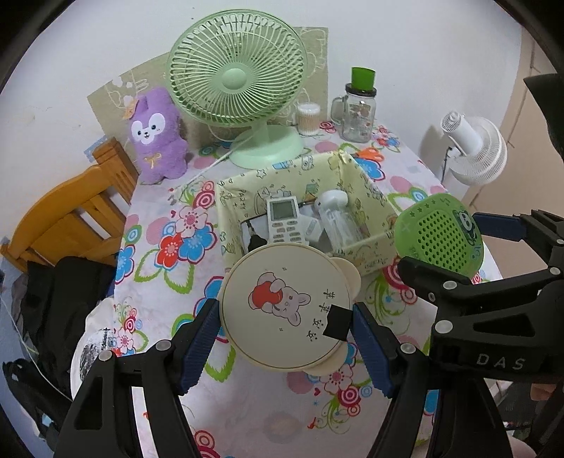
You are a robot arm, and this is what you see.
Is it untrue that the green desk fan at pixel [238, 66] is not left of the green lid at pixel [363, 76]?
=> yes
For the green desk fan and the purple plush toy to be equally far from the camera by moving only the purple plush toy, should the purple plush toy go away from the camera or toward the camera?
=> toward the camera
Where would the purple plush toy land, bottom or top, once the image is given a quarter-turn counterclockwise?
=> bottom
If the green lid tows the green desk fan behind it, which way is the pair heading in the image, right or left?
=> right
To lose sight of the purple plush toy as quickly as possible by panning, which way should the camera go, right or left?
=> right
